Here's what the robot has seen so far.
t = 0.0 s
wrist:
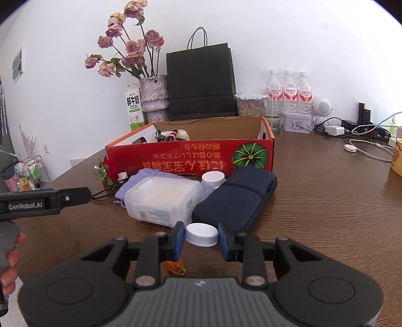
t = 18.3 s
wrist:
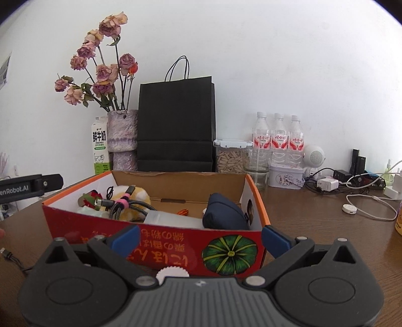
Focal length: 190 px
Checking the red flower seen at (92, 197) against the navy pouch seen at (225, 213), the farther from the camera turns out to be the red flower.
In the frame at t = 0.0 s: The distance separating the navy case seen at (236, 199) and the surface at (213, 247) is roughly 6.4 centimeters.
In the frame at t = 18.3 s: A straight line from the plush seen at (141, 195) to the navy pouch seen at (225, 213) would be 16.3 centimeters long.
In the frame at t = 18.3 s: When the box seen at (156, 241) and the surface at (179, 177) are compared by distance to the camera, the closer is the box seen at (156, 241).
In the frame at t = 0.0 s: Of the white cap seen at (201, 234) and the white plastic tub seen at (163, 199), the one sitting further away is the white plastic tub.
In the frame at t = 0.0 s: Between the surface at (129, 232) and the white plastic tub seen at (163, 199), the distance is 7.0 centimeters.
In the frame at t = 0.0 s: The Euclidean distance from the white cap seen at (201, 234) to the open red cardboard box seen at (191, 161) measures 21.7 centimeters.
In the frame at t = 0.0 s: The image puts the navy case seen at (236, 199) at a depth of 22.1 centimeters.
